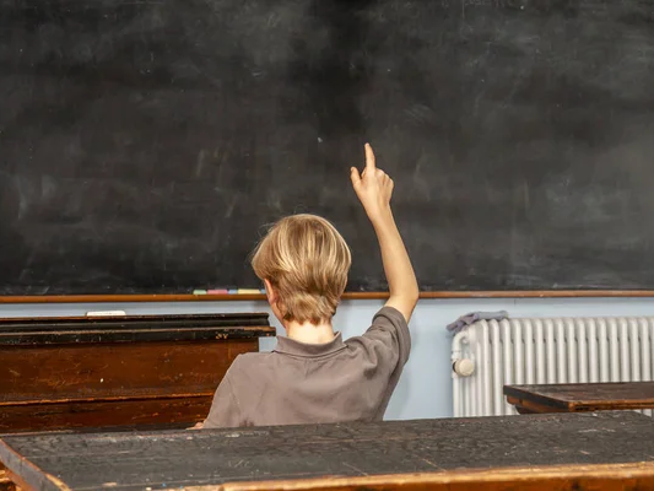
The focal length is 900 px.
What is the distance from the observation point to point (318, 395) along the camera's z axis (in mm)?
1462

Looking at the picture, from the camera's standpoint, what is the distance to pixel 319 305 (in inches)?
63.8

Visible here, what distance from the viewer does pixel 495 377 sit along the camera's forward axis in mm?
3937

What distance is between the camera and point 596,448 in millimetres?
1055

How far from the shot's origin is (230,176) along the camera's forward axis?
3.79 meters

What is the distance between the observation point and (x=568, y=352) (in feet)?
13.2

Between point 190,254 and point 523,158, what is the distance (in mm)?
1598

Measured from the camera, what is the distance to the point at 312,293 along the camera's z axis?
162cm

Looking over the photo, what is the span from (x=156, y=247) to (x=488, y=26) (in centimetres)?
183

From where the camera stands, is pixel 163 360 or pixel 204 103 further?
pixel 204 103

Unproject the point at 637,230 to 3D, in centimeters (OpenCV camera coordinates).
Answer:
(148, -7, 429)

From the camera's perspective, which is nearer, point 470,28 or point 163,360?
point 163,360

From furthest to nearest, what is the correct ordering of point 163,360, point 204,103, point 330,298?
point 204,103, point 163,360, point 330,298

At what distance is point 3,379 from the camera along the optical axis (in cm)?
300

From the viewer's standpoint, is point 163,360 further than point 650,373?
No

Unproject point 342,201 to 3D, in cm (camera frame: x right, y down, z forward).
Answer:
(7, -19, 392)

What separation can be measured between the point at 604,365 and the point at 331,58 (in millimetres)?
1834

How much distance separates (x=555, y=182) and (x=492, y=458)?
337 centimetres

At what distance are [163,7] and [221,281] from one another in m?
1.16

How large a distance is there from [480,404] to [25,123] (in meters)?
2.23

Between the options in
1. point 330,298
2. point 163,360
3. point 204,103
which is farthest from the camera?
point 204,103

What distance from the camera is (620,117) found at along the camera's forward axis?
14.1 feet

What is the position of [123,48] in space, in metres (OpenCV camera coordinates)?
(-0.83, -0.80, 3.68)
